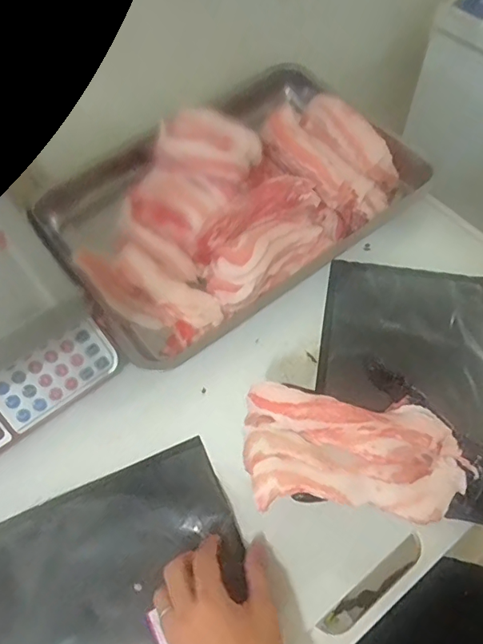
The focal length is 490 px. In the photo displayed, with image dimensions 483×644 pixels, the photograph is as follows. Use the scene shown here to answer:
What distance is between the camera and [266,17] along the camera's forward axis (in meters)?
1.277

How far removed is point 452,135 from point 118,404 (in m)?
0.920

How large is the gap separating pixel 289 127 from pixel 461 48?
0.505m

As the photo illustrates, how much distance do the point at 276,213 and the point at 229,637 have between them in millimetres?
460

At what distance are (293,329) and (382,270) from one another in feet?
0.468

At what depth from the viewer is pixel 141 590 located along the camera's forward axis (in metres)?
0.466

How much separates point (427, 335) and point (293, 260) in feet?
0.612

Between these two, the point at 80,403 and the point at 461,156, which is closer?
the point at 80,403

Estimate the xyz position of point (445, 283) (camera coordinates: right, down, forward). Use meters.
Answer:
(0.260, -0.049, 0.620)

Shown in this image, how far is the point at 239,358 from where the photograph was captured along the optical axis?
58.5 cm

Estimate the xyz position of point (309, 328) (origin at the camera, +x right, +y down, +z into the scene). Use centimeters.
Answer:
(8.4, 0.8, 60.2)

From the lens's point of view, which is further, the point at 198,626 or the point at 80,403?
the point at 80,403

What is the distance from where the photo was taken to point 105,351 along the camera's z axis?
1.768 feet

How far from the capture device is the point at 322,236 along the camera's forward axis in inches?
25.51

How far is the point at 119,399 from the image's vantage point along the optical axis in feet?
1.885

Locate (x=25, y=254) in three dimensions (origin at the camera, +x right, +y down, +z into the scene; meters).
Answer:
(-0.236, -0.074, 0.531)

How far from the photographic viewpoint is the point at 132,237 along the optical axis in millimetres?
656

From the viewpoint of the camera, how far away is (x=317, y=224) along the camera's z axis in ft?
2.147

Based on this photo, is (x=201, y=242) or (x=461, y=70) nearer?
(x=201, y=242)

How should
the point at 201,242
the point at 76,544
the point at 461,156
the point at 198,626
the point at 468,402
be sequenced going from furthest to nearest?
the point at 461,156, the point at 201,242, the point at 468,402, the point at 76,544, the point at 198,626

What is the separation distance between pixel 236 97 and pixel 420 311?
528mm

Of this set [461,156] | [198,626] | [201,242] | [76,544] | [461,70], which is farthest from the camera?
[461,156]

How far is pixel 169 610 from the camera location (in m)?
0.420
